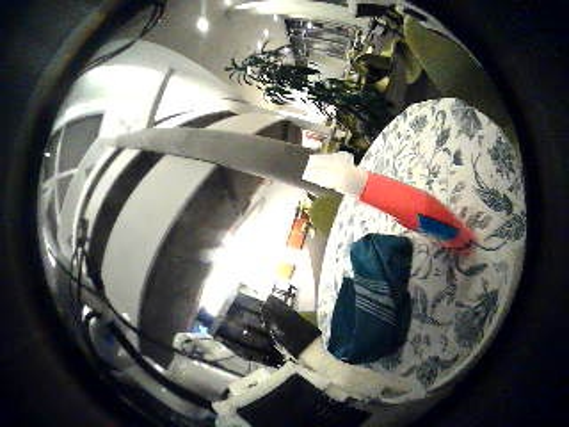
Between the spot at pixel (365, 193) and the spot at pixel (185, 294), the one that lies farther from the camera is the spot at pixel (185, 294).
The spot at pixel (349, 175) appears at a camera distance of 0.116 metres.
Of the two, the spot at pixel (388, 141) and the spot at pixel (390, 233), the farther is the spot at pixel (388, 141).
